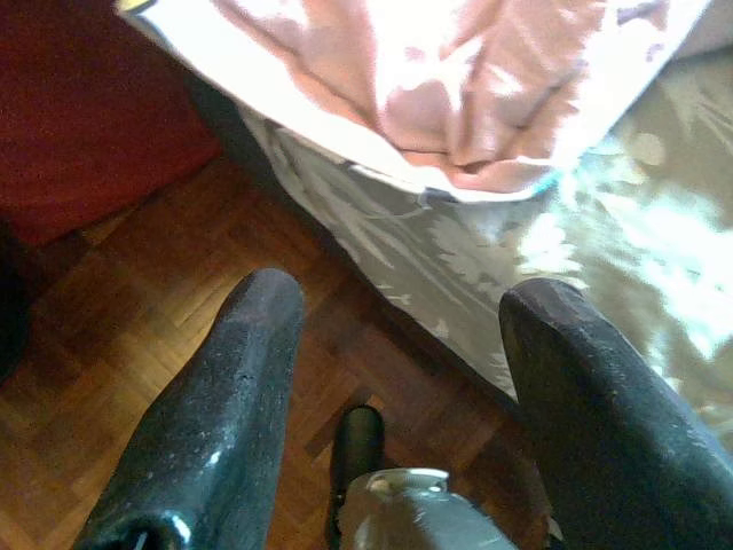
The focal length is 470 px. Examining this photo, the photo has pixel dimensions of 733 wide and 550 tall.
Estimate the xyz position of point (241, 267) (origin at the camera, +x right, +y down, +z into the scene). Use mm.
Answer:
(-195, -11, 686)

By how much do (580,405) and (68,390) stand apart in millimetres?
748

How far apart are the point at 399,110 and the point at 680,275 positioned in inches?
7.87

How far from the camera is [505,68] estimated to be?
255 millimetres

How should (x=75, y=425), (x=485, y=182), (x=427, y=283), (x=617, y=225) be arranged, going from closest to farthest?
1. (x=485, y=182)
2. (x=617, y=225)
3. (x=427, y=283)
4. (x=75, y=425)

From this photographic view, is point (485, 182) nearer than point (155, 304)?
Yes

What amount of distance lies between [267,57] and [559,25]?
0.555 feet

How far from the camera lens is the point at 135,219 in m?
0.69

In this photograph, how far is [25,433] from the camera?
0.63 metres

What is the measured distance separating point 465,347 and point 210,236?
1.482ft

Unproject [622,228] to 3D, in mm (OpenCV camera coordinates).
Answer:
(158, -30, 290)

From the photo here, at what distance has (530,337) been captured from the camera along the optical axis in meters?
0.09

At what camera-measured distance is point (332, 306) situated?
2.245ft

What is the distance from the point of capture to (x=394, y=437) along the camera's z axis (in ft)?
2.15

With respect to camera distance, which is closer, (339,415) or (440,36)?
(440,36)

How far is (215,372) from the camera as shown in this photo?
64 mm

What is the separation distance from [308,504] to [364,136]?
54.5 centimetres

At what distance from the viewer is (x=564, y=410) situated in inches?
3.00

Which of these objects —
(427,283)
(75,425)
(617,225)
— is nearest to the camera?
(617,225)

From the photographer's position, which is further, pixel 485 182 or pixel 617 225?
pixel 617 225

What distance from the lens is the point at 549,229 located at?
11.53 inches

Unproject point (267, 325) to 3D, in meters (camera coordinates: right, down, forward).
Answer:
(-0.017, 0.008, 0.076)

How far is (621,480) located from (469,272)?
265 millimetres
